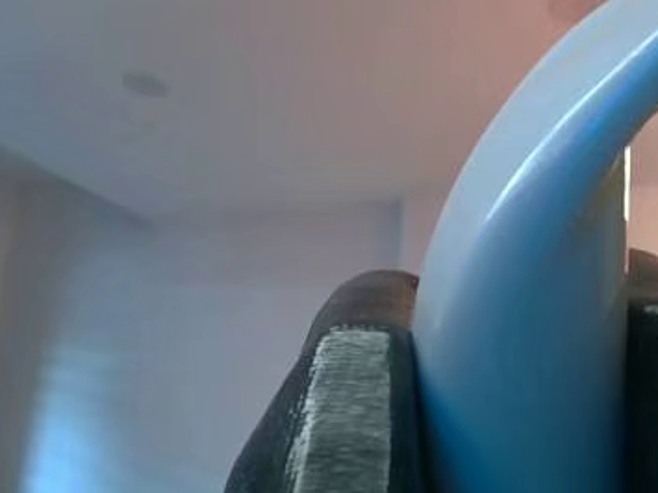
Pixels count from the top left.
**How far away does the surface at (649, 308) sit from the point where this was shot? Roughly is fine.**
7 centimeters.

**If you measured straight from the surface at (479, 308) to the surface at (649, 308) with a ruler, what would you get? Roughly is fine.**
2 centimeters.

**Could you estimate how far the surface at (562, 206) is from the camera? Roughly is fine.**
6 centimeters.

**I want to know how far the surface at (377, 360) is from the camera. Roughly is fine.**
7 centimeters.

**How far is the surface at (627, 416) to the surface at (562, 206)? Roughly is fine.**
2 centimeters.

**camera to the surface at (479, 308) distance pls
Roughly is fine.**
6 centimeters.

